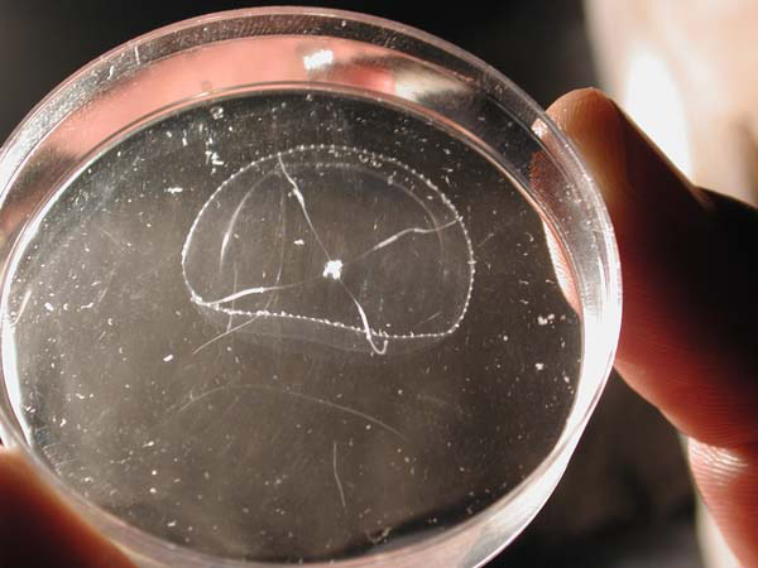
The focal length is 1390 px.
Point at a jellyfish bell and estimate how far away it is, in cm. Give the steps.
Location: (331, 254)
Endpoints: (185, 241), (473, 264)
Apparent size = √((473 - 185)² + (264 - 241)²) = 289 px
Physical size ≈ 2.7 cm
Distance from the camera = focal length · physical size / apparent size = 1390 · 2.7 / 289 = 13.0 cm
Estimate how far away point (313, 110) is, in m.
0.136
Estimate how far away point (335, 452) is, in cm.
11.9
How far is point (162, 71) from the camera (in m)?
0.132
